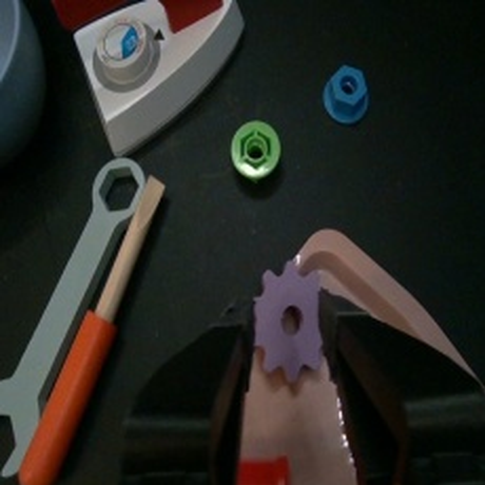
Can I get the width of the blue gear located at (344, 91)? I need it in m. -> 0.032m
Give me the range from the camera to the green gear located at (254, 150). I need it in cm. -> 23.1cm
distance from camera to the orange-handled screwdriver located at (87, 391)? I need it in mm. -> 187mm
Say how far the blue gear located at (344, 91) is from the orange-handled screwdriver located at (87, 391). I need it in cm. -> 22.9cm
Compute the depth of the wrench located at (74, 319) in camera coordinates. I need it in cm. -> 19.9cm
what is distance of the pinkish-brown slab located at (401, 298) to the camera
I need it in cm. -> 20.5cm
